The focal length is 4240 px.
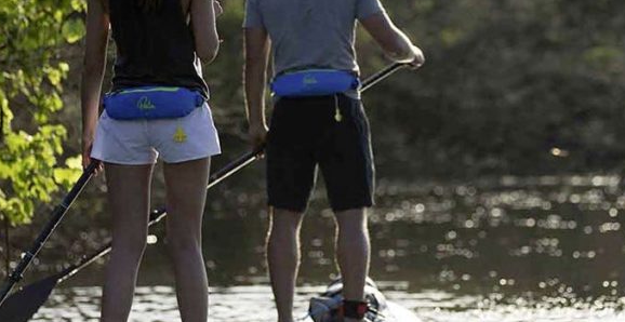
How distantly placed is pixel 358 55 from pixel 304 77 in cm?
4170

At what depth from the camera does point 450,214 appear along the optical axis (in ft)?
149

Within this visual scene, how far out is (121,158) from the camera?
16116mm

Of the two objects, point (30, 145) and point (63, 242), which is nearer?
point (30, 145)

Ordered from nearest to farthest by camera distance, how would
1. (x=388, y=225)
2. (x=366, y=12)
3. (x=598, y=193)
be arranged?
(x=366, y=12) < (x=388, y=225) < (x=598, y=193)

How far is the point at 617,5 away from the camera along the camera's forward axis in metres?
79.6

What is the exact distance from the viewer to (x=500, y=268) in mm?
30834

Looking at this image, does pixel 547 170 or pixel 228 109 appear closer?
pixel 228 109

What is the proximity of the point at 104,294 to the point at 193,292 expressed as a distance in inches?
15.1

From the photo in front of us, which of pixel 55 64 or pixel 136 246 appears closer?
pixel 136 246

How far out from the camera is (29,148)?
21403 millimetres

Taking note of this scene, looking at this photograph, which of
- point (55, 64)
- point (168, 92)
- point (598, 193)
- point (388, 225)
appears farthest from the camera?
point (598, 193)

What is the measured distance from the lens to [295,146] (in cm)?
1989

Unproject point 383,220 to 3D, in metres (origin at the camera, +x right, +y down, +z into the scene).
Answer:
(0.72, 0.61, 43.00)

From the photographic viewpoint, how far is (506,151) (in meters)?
71.9

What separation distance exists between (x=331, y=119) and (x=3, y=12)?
5.58 ft

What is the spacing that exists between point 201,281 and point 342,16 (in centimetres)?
357

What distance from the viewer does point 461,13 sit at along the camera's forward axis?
76043 mm

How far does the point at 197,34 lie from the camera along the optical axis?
631 inches

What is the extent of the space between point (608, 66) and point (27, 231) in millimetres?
40692

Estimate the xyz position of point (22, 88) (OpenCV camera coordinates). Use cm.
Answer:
(-147, -37, 2157)

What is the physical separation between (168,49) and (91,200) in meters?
20.4

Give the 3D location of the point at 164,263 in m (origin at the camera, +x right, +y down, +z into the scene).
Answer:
(-1.13, 0.78, 32.48)
